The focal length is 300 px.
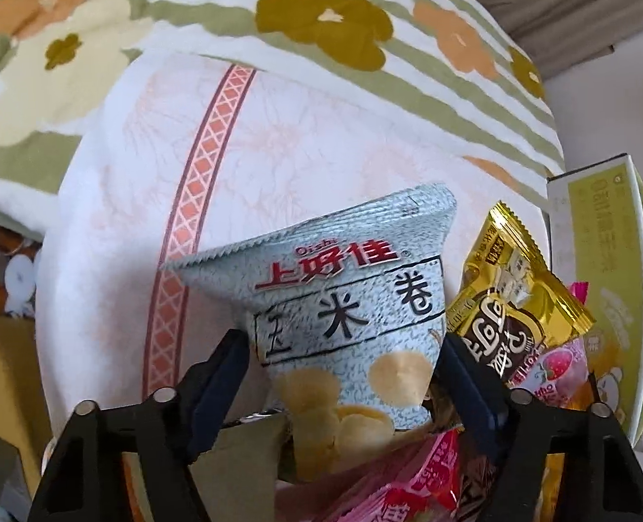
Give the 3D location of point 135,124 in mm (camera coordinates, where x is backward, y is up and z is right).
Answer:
(-134, 75, -105)

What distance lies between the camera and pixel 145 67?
0.139 meters

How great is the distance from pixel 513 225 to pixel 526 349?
0.061 metres

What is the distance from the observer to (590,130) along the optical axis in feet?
2.509

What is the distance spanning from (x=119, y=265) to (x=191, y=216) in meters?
0.045

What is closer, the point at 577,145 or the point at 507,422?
the point at 507,422

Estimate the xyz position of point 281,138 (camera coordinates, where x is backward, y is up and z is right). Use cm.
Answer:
(-17.1, 7.2, -2.5)

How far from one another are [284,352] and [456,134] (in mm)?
605

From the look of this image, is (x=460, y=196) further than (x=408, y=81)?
No

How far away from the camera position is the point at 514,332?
4.65 inches

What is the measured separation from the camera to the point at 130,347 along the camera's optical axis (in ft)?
0.399

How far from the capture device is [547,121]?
753mm

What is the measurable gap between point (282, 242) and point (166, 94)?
127 mm

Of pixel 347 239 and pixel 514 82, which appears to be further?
pixel 514 82

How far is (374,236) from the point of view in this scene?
9.9 centimetres

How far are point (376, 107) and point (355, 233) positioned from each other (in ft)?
1.459

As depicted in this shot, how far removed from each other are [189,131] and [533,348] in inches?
8.30

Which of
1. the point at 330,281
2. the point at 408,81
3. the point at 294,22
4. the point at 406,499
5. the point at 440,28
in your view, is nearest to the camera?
the point at 330,281

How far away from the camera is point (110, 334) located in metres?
0.118

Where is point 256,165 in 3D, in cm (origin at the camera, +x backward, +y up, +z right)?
(-16.2, 5.3, -3.7)

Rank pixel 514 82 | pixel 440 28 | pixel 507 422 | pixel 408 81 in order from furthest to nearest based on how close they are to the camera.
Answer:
pixel 514 82 → pixel 440 28 → pixel 408 81 → pixel 507 422

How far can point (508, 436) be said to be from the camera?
5.7 centimetres

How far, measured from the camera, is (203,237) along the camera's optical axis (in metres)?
0.145
